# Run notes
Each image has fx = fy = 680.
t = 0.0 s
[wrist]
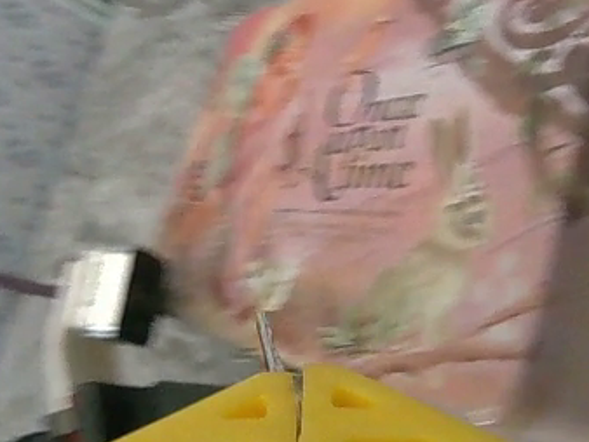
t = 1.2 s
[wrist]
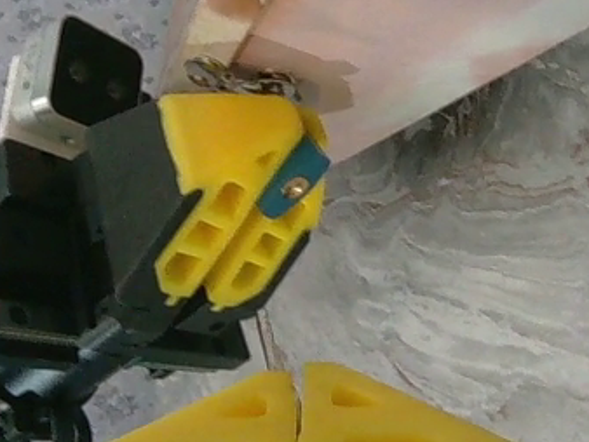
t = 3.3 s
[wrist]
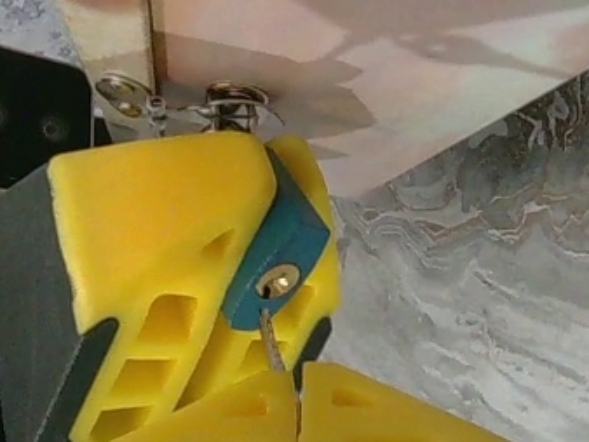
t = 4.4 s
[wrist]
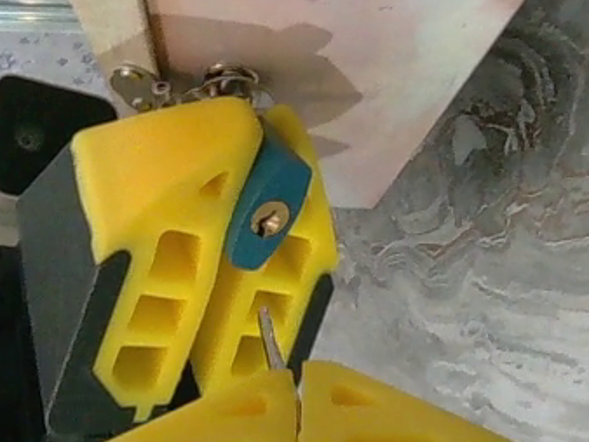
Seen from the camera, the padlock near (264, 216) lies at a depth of 131 millimeters.
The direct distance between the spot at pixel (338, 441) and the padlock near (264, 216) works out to 63 millimeters.
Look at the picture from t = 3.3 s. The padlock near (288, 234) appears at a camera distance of 113 millimeters.
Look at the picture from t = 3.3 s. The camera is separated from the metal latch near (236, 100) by 127 millimeters.
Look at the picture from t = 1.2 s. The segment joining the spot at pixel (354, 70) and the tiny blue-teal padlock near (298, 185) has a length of 38 millimeters.
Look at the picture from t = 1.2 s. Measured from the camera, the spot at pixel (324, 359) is 377 millimeters away.
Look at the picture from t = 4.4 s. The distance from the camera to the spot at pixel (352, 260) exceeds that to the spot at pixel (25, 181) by 169 millimeters.
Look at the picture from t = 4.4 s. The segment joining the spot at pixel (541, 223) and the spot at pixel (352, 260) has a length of 153 millimeters.
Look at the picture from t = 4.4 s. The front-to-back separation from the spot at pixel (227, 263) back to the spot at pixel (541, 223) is 77 millimeters.
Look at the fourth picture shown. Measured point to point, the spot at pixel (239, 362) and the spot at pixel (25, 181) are 87 millimeters apart.
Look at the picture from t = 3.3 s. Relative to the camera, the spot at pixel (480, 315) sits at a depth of 244 millimeters.
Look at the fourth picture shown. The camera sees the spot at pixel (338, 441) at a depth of 74 millimeters.
